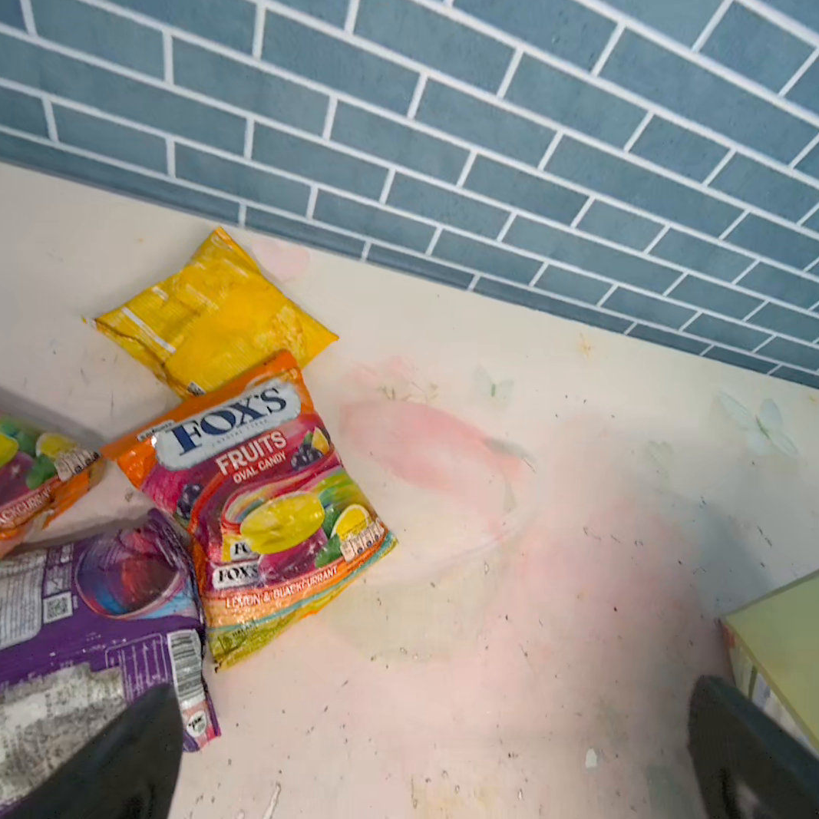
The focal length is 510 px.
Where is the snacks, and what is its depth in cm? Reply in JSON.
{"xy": [265, 490], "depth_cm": 32.2}
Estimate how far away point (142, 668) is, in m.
0.249
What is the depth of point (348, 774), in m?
0.301
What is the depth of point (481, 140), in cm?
44.5
